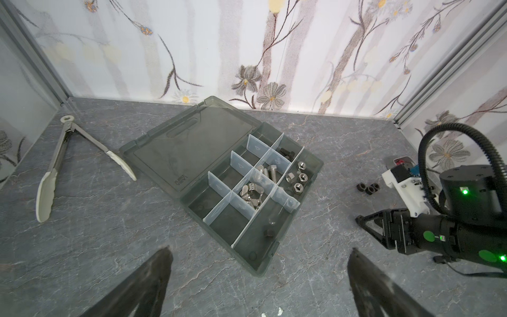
Which lateral direction should the end effector move to line up with the lid?
A) right B) left
B)
If only the gripper can move, must it move right to line up with the tray @ <201, 154>?
A) Yes B) No
B)
